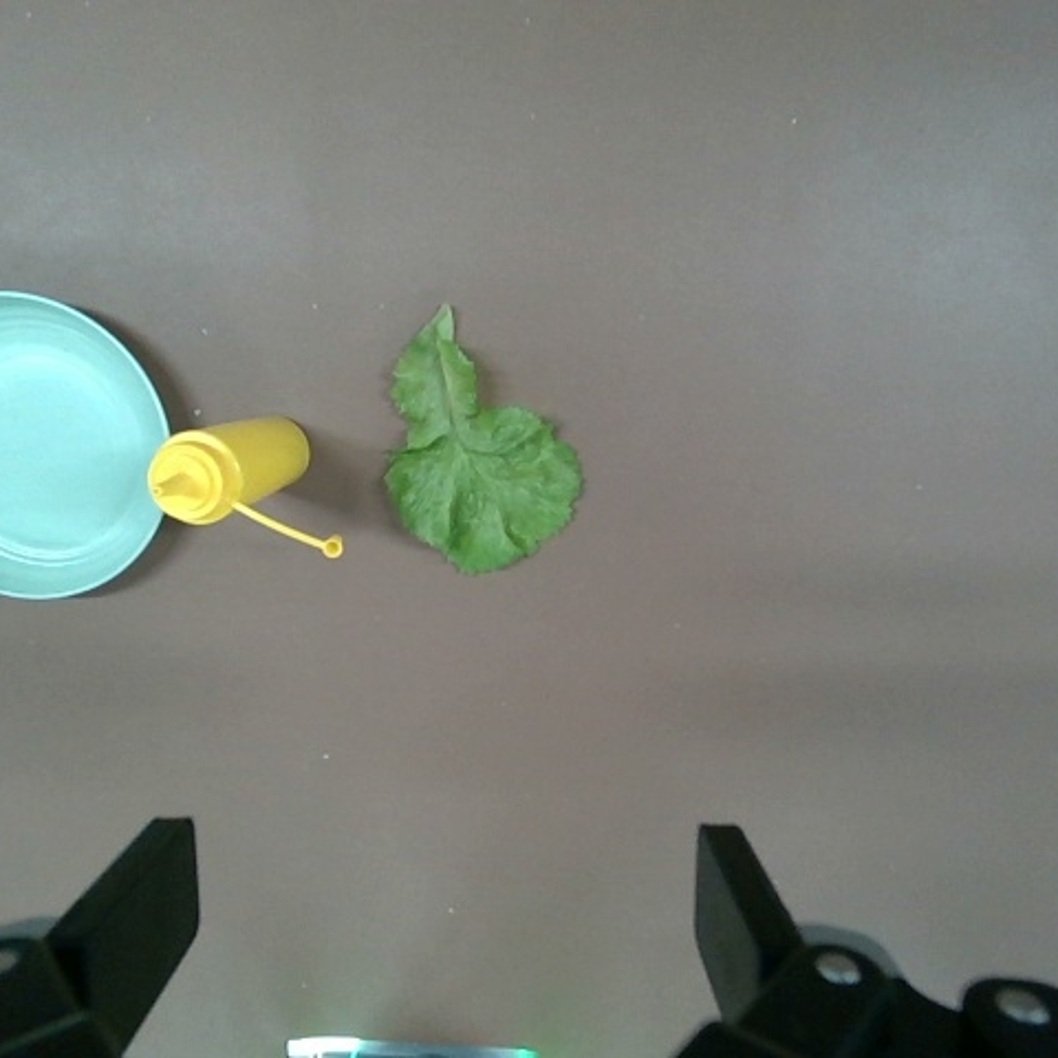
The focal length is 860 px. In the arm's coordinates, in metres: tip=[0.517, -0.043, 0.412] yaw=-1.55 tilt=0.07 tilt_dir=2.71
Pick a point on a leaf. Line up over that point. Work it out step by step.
Leaf: pixel (483, 483)
Spot straight below the gripper: (507, 511)
Error right in the image ≈ -0.016 m
Error up in the image ≈ 0.019 m
Image right, in the arm's axes = (cos(yaw), sin(yaw)) = (cos(-1.55), sin(-1.55)) = (0.021, -1.000)
Image up, in the arm's axes = (-sin(yaw), cos(yaw)) = (1.000, 0.021)
Move = error right × image right + error up × image up = -0.016 × (0.021, -1.000) + 0.019 × (1.000, 0.021) = (0.019, 0.016) m
New position = tip + move = (0.517, -0.043) + (0.019, 0.016) = (0.536, -0.027) m
Length of the move = √(0.019² + 0.016²) = 0.025 m
Lined up to begin with (within 0.02 m)? 0.025 ≥ 0.02, so no
